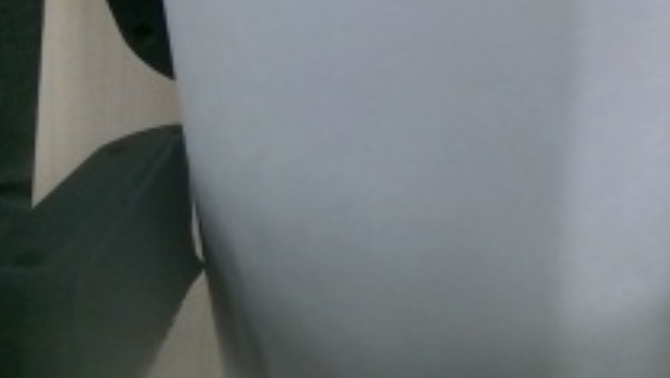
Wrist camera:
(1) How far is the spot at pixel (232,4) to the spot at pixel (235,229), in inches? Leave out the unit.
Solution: 0.9
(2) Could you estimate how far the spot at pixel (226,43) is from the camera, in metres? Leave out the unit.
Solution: 0.068
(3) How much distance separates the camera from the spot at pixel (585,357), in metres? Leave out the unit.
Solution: 0.067
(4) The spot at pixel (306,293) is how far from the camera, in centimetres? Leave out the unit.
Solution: 7.2
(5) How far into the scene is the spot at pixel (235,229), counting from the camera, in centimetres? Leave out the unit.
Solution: 7.5
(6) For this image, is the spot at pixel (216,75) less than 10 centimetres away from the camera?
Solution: Yes
